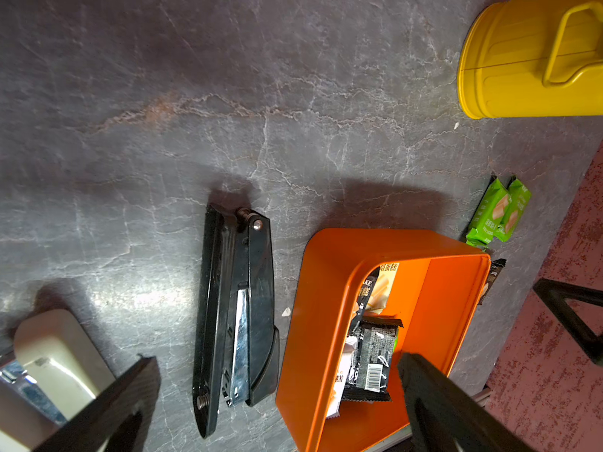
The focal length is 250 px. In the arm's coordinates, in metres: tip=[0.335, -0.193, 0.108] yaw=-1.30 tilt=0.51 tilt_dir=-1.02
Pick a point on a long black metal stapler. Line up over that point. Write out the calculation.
Long black metal stapler: at (239, 338)
Going straight down, the gripper lands at: (228, 284)
Offset right in the image ≈ 0.008 m
Offset up in the image ≈ -0.048 m
Image right, in the arm's axes = (cos(yaw), sin(yaw)) = (cos(-1.30), sin(-1.30)) = (0.267, -0.964)
Image up, in the arm's axes = (-sin(yaw), cos(yaw)) = (0.964, 0.267)
Move = offset right × image right + offset up × image up = 0.008 × (0.267, -0.964) + (-0.048) × (0.964, 0.267) = (-0.044, -0.021) m
Target = tip + move = (0.335, -0.193) + (-0.044, -0.021) = (0.291, -0.214) m
Length of the move = √((-0.044)² + (-0.021)²) = 0.049 m
Lined up to begin with (within 0.02 m)? 0.049 ≥ 0.02, so no
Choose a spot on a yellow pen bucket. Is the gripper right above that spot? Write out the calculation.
Yellow pen bucket: at (553, 57)
Going straight down, the gripper lands at: (228, 284)
Offset right in the image ≈ 0.226 m
Offset up in the image ≈ 0.123 m
Image right, in the arm's axes = (cos(yaw), sin(yaw)) = (cos(-1.30), sin(-1.30)) = (0.267, -0.964)
Image up, in the arm's axes = (-sin(yaw), cos(yaw)) = (0.964, 0.267)
Move = offset right × image right + offset up × image up = 0.226 × (0.267, -0.964) + 0.123 × (0.964, 0.267) = (0.179, -0.185) m
Target = tip + move = (0.335, -0.193) + (0.179, -0.185) = (0.514, -0.378) m
Length of the move = √(0.179² + (-0.185)²) = 0.257 m
Lined up (within 0.02 m)? 0.257 ≥ 0.02, so no
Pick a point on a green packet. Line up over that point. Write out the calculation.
Green packet: at (520, 195)
Going straight down, the gripper lands at: (228, 284)
Offset right in the image ≈ 0.405 m
Offset up in the image ≈ 0.002 m
Image right, in the arm's axes = (cos(yaw), sin(yaw)) = (cos(-1.30), sin(-1.30)) = (0.267, -0.964)
Image up, in the arm's axes = (-sin(yaw), cos(yaw)) = (0.964, 0.267)
Move = offset right × image right + offset up × image up = 0.405 × (0.267, -0.964) + 0.002 × (0.964, 0.267) = (0.110, -0.390) m
Target = tip + move = (0.335, -0.193) + (0.110, -0.390) = (0.445, -0.583) m
Length of the move = √(0.110² + (-0.390)²) = 0.405 m
Lined up to begin with (within 0.02 m)? 0.405 ≥ 0.02, so no
